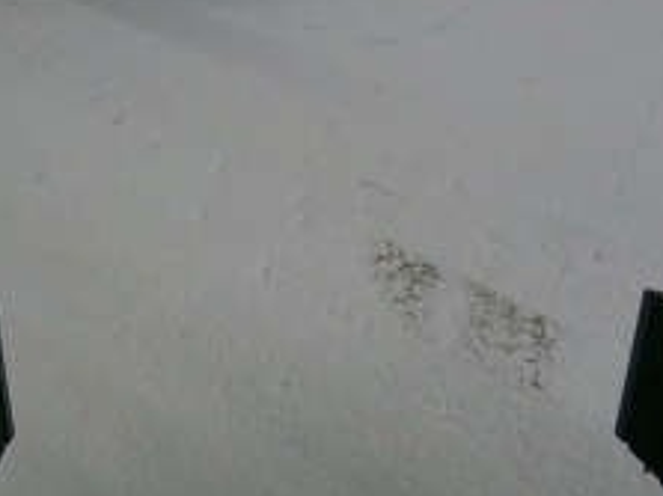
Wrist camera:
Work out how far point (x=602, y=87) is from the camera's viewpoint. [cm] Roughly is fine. 22 cm
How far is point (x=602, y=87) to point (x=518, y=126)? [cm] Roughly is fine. 4 cm
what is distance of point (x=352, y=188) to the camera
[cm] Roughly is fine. 19 cm
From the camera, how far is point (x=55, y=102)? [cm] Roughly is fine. 21 cm
